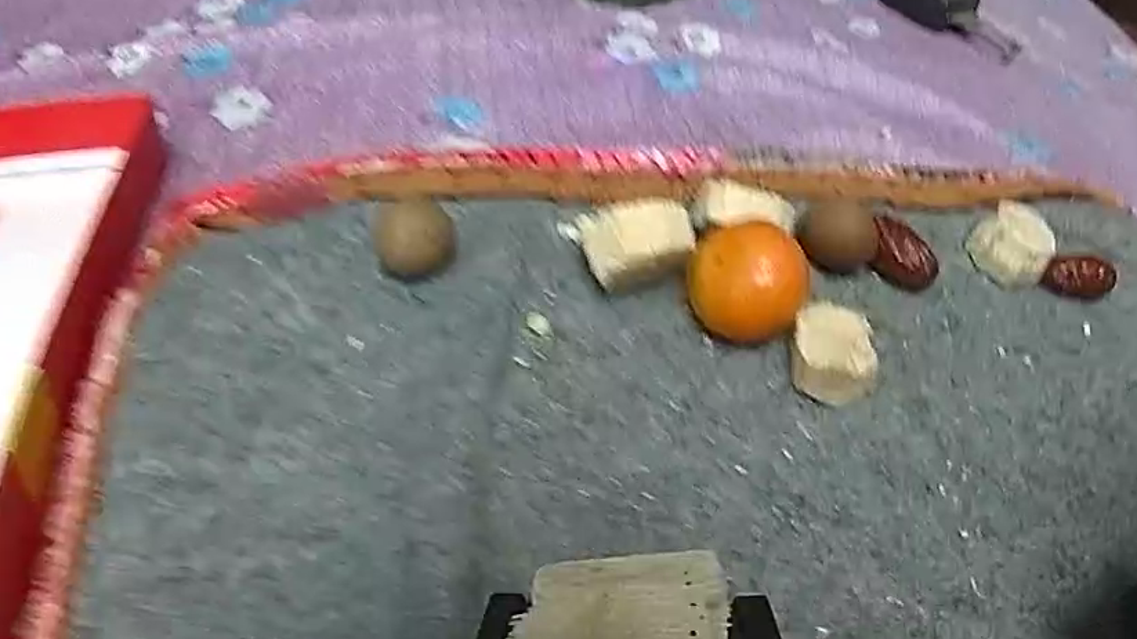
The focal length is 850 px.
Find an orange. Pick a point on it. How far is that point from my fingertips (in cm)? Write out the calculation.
Where the fingertips would meet: at (628, 621), depth ≈ 13.1 cm
Orange: at (742, 279), depth ≈ 22.2 cm
Ahead = object depth - fingertip depth = 22.2 - 13.1 = 9.1 cm
Right of the fingertips ≈ 3.0 cm
Down from the fingertips ≈ -6.6 cm
Straight-line distance = √(ahead² + right² + down²) = √(9.1² + 3.0² + (-6.6)²) = 11.6 cm
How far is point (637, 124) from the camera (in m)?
0.305
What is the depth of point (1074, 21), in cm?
48.6
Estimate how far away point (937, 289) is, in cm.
27.1
